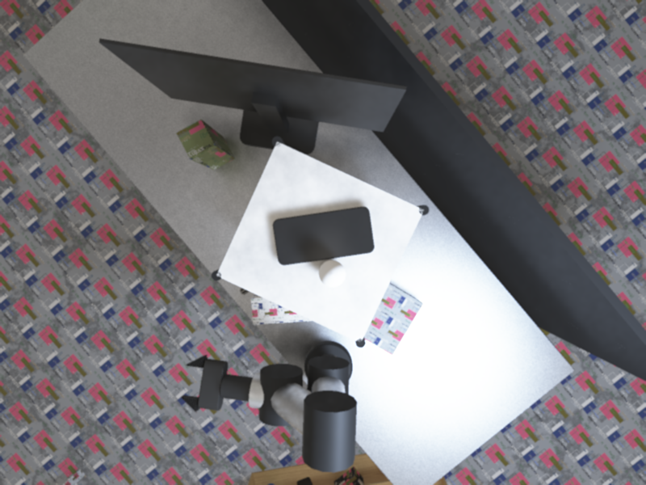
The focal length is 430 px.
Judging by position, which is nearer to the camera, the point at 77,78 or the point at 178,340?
the point at 77,78

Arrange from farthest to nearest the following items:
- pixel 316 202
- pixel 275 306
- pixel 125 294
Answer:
1. pixel 125 294
2. pixel 275 306
3. pixel 316 202

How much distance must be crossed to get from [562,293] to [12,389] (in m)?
2.505

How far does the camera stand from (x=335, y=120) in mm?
1108

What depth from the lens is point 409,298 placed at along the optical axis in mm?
1208

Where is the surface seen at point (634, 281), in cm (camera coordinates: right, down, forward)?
(150.5, 18.9, 205.9)

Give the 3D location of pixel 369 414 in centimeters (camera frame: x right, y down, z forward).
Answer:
(13.8, 51.0, 126.6)

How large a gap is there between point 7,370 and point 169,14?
6.453ft

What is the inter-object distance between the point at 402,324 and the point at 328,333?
0.219 meters

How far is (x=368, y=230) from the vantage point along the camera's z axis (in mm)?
640

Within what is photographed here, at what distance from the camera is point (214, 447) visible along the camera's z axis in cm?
214.4

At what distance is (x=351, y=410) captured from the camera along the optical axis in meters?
0.827

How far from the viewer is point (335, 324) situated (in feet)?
2.151

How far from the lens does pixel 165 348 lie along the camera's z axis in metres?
2.127

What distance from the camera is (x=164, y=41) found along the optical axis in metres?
1.230

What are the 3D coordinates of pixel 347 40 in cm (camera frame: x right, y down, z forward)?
(6.3, -52.0, 109.4)

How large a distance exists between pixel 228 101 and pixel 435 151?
0.557 m

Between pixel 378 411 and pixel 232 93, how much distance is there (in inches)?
38.16

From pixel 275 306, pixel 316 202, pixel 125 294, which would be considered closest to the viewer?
pixel 316 202

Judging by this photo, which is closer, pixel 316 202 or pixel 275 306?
pixel 316 202

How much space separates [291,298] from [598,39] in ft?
7.157

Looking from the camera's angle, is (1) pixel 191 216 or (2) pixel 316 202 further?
(1) pixel 191 216

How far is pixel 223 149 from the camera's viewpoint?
1115 millimetres
